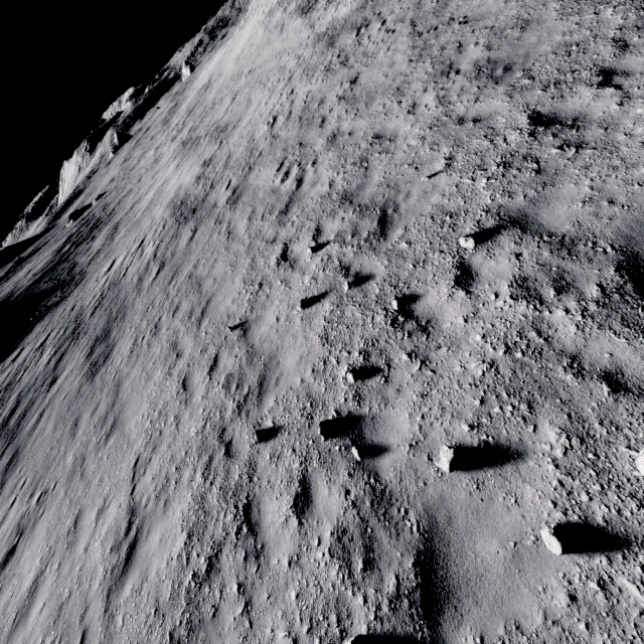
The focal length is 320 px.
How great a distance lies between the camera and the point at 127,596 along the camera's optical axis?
5680mm

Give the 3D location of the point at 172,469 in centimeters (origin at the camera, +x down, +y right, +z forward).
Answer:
(308, -312, 672)

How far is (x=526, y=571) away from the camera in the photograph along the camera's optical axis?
119 inches

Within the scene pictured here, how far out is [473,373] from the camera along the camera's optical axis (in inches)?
165

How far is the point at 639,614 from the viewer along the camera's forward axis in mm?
2549

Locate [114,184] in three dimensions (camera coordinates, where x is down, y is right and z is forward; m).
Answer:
(-23.06, -34.89, 54.06)

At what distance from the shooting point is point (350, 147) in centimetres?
924

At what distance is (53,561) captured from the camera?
7.50m

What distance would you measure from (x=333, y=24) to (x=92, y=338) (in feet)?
65.6

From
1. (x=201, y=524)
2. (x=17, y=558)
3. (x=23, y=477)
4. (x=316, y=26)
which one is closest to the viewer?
(x=201, y=524)

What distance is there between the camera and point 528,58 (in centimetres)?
663

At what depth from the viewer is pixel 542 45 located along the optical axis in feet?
21.6

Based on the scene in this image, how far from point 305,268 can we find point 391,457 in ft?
15.5

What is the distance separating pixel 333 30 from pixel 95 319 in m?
18.9

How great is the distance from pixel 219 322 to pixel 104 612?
607 centimetres

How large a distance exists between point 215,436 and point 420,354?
435 cm

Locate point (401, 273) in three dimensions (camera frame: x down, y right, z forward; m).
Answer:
(-0.88, 1.43, 5.77)

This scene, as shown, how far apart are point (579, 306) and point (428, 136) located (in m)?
5.36

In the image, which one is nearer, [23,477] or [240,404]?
[240,404]

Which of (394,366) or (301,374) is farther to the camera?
(301,374)

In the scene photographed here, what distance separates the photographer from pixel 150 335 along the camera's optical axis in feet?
36.0

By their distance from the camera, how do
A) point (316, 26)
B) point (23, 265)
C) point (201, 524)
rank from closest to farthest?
point (201, 524) → point (316, 26) → point (23, 265)

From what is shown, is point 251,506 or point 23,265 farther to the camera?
point 23,265
